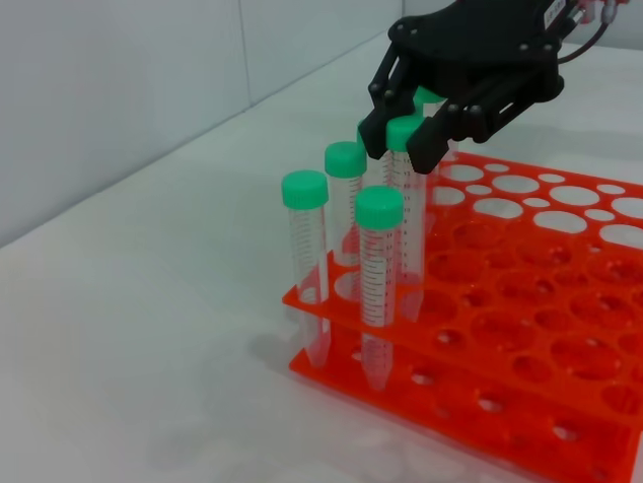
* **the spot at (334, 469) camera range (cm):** 27.5
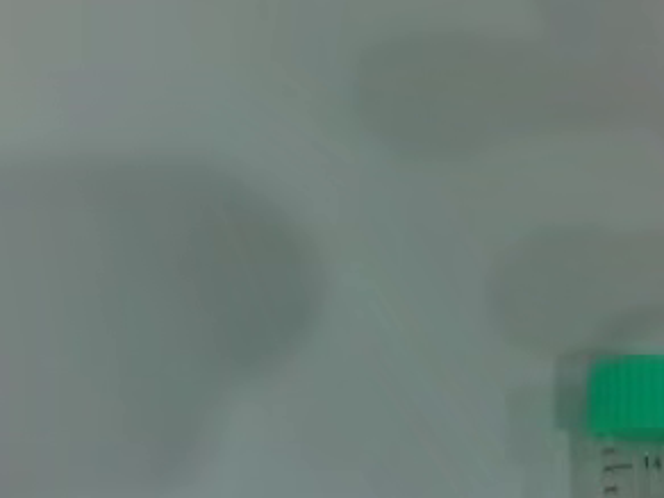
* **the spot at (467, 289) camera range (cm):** 20.3
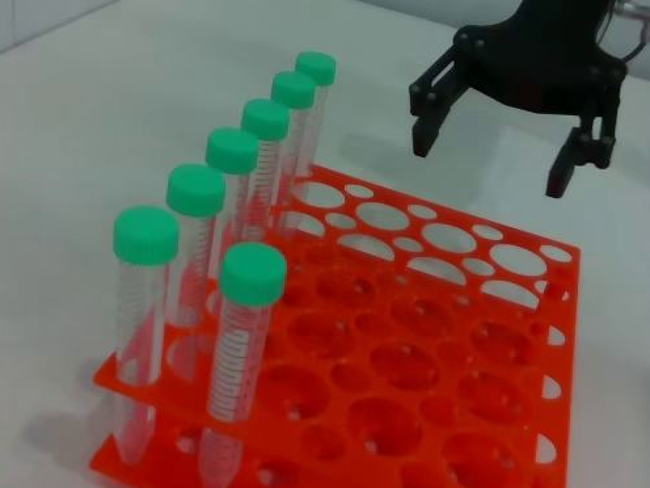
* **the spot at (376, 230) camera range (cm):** 39.9
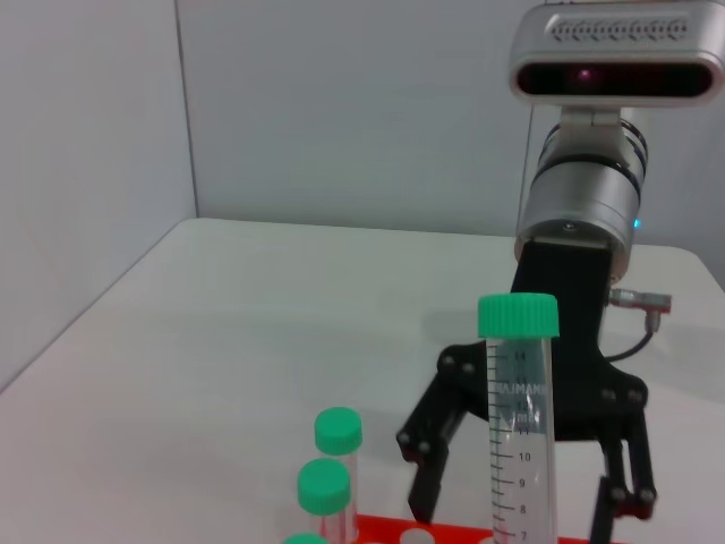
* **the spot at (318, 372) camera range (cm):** 52.9
